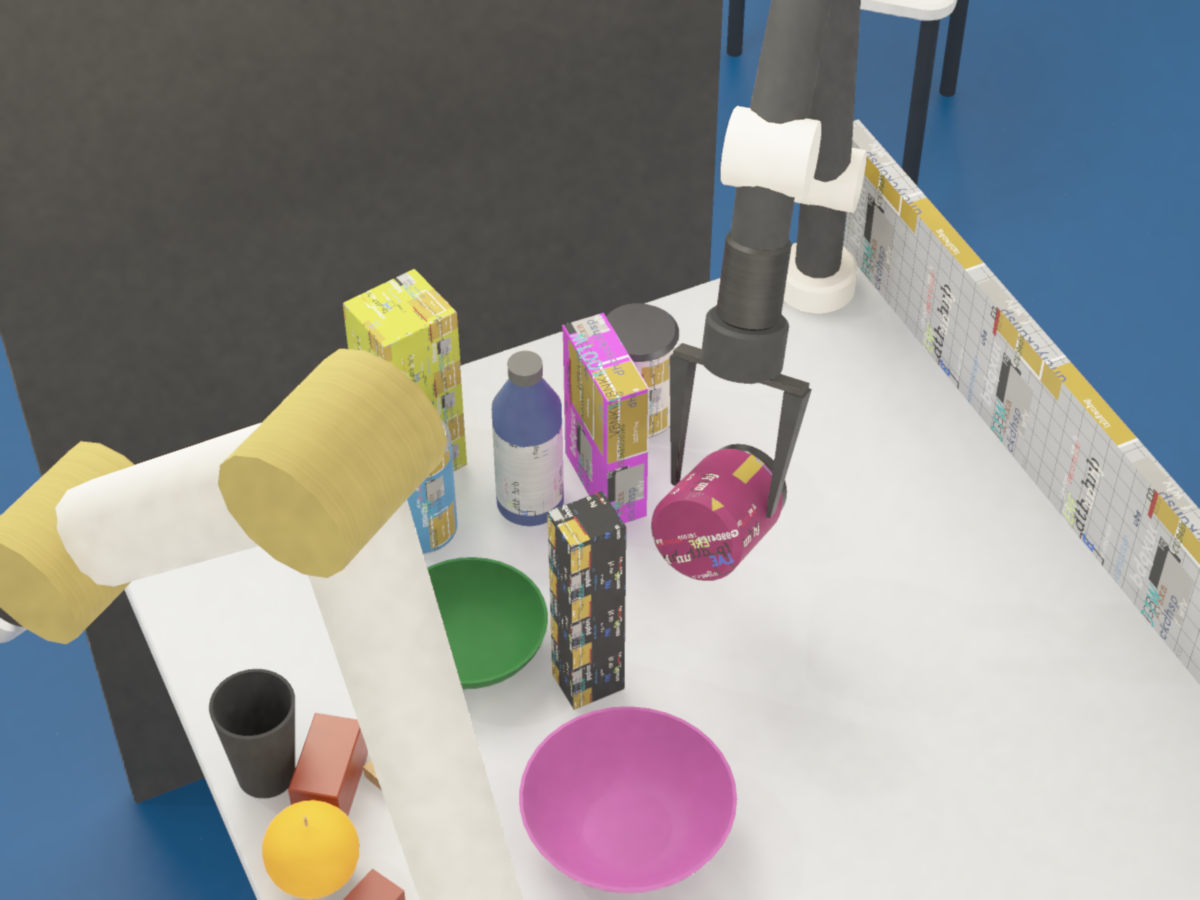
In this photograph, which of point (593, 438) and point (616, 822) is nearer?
point (616, 822)

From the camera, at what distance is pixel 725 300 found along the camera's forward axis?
169.9cm

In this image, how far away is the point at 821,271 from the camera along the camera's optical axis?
6.967ft

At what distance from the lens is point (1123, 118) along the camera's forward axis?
3757 mm

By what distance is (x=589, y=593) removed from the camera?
1727 millimetres

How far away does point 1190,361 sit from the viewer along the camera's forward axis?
11.046 ft

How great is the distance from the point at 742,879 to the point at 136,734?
1226 millimetres

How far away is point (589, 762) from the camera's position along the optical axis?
5.826 ft

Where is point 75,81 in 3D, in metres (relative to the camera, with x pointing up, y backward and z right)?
(0.341, -2.038, -0.485)

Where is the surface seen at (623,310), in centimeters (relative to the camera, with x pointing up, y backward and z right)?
(12.6, -199.4, 2.1)

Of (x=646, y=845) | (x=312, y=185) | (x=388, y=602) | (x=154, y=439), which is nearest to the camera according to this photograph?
(x=388, y=602)

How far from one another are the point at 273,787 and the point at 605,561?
327 mm

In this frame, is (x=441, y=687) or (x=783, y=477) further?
(x=783, y=477)

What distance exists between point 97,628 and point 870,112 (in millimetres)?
1776

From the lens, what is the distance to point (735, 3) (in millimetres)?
3788

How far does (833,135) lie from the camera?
6.483 ft

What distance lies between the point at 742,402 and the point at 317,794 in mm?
588
